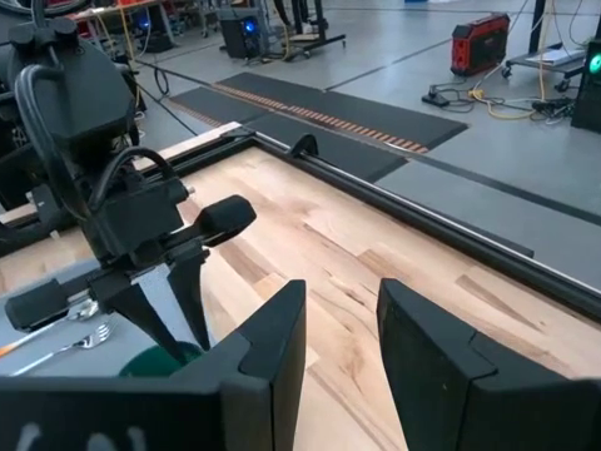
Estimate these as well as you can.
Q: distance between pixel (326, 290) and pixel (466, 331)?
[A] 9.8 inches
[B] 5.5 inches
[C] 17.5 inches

C

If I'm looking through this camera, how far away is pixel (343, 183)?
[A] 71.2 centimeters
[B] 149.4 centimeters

A

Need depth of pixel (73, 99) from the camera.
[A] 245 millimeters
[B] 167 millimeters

A

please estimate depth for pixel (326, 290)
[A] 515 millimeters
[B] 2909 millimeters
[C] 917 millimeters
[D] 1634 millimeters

A

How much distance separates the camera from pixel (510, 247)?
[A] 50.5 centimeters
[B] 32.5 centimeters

A

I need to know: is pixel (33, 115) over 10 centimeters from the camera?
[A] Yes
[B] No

A

